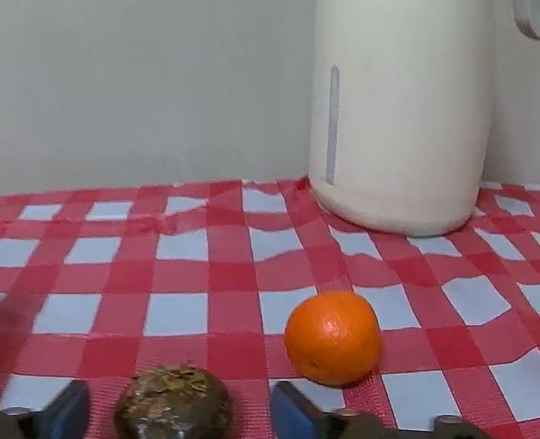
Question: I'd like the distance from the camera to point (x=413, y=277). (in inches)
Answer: Roughly 10.3 in.

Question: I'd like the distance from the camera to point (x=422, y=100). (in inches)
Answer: Roughly 10.5 in.

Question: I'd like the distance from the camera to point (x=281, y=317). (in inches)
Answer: Roughly 8.8 in.

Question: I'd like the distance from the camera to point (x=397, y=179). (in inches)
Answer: Roughly 11.4 in.

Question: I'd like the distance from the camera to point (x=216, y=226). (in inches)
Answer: Roughly 11.8 in.

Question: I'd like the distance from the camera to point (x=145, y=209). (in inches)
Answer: Roughly 12.8 in.

